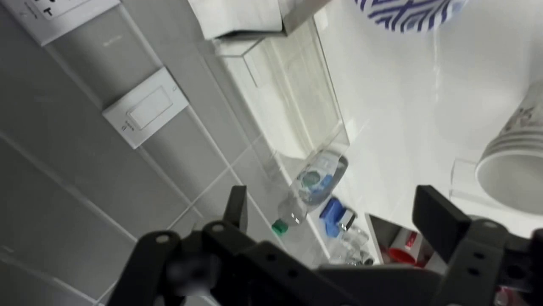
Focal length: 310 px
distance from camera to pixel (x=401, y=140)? 56 centimetres
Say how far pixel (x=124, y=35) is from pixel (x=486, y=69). 47 centimetres
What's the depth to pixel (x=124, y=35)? 43 centimetres
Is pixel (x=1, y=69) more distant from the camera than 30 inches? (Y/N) N
